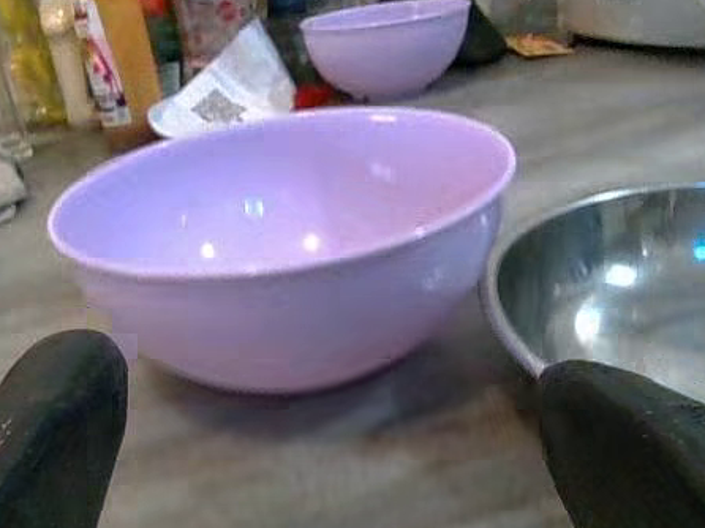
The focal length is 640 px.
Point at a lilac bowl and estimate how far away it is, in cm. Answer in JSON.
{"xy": [291, 245], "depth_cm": 25.0}
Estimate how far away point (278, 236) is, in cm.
25.2
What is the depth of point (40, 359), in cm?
8.5
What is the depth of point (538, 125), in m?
0.417
